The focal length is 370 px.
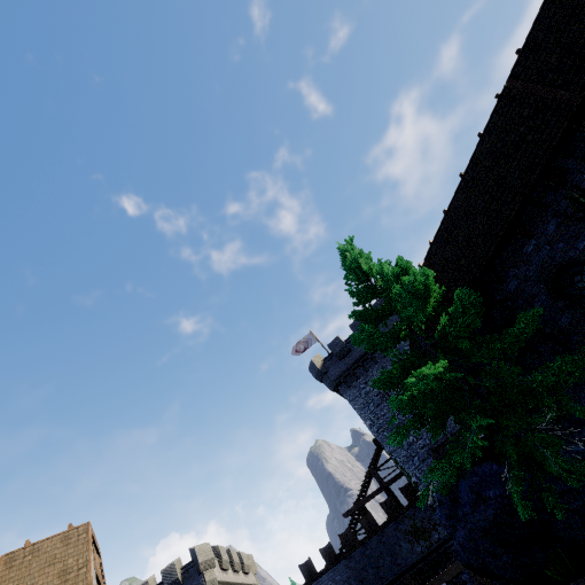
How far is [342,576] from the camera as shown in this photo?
25514 millimetres

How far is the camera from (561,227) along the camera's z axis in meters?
9.53

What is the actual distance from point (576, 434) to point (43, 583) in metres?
16.8

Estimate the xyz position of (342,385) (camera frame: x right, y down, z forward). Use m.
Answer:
(4.13, 8.12, 31.09)

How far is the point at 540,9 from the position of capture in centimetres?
1068

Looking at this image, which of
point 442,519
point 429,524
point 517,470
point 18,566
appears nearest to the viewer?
point 517,470

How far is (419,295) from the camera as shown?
9628mm

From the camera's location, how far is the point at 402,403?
820 centimetres

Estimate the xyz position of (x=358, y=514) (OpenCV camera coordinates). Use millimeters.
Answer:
(5383, 18554, 29798)

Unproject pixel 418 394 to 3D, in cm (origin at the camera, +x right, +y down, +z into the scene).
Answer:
(282, 236, 845)

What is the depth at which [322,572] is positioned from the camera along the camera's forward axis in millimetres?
26898

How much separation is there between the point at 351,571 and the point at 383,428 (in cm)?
1029

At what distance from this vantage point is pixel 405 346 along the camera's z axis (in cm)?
3022

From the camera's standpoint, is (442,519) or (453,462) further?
(442,519)

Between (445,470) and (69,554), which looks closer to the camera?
(445,470)

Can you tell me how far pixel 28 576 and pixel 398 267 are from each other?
1589cm

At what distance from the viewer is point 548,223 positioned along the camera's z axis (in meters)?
9.75

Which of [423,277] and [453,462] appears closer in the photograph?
[453,462]

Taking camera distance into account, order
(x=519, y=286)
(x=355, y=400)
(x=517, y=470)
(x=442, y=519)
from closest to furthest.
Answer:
(x=517, y=470)
(x=442, y=519)
(x=519, y=286)
(x=355, y=400)

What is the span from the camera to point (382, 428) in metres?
27.9

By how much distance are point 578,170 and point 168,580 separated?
116ft

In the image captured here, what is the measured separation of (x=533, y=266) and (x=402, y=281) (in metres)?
3.57

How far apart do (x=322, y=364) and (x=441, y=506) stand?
74.3ft
